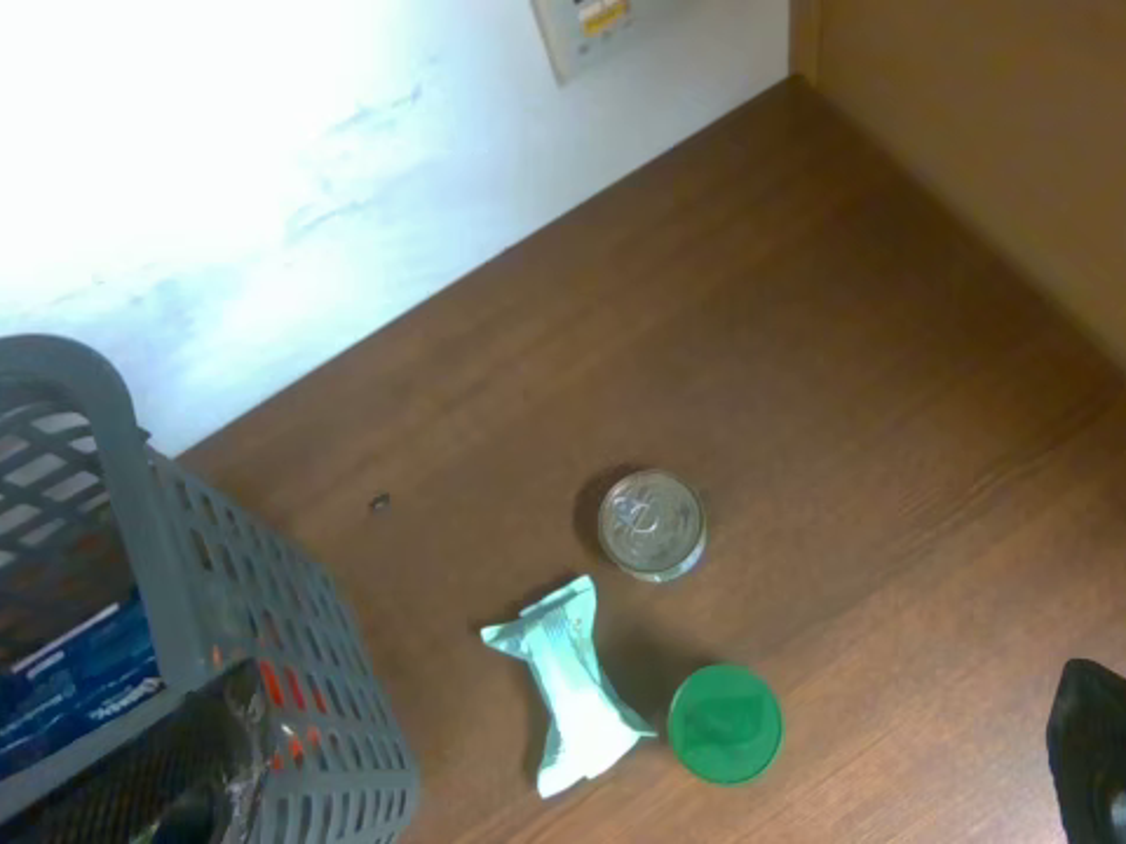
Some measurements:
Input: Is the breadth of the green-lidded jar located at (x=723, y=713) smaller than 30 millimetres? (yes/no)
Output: no
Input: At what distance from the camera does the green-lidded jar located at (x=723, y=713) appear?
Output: 435 millimetres
